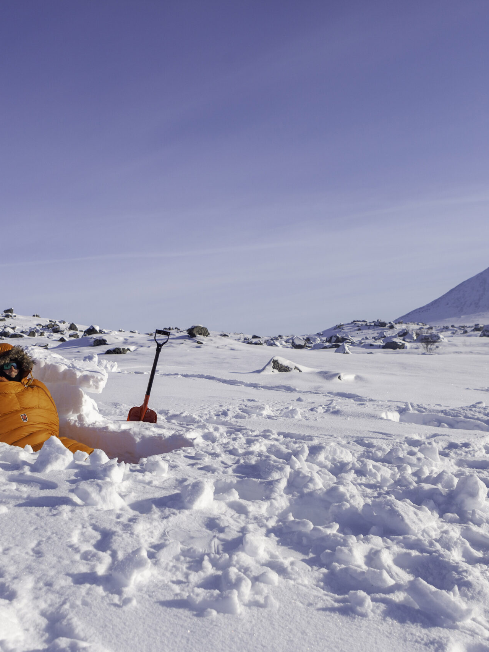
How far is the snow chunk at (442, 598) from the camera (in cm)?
135.4
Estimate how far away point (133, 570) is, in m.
1.414
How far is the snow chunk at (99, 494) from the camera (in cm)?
185.4
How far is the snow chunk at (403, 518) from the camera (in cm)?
187.6
